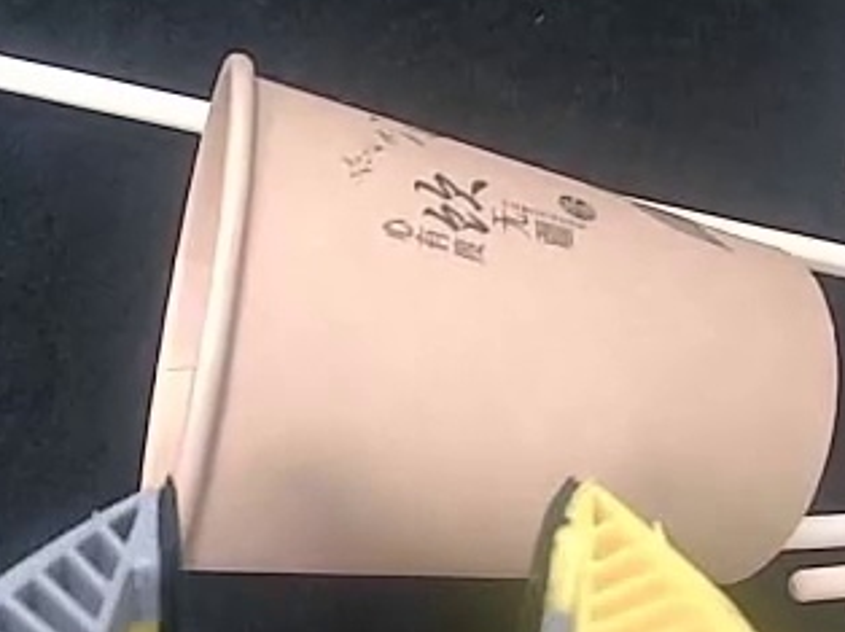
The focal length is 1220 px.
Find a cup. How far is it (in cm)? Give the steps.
Pixel: (501, 367)
Endpoints: (468, 577), (529, 165)
Span in pixels = √((529 − 468)² + (577 − 165)²) = 416 px
True span ≈ 5.7 cm
Depth = focal length × true span / span in pixels = 1220 × 5.7 / 416 = 16.7 cm
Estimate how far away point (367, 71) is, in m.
0.228
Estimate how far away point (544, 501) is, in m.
0.159
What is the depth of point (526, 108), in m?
0.227
